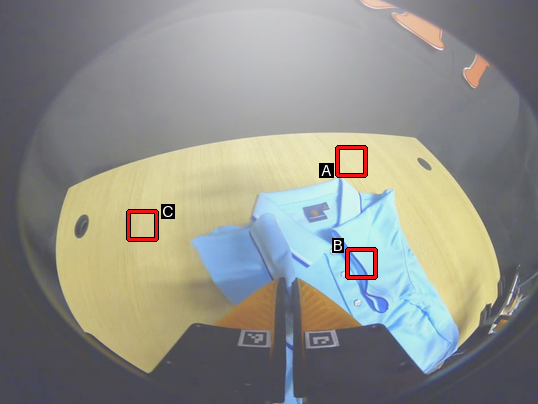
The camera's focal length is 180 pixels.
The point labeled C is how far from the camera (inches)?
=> 8.8 inches
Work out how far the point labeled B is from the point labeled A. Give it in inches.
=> 9.4 inches
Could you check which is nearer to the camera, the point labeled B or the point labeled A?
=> the point labeled B
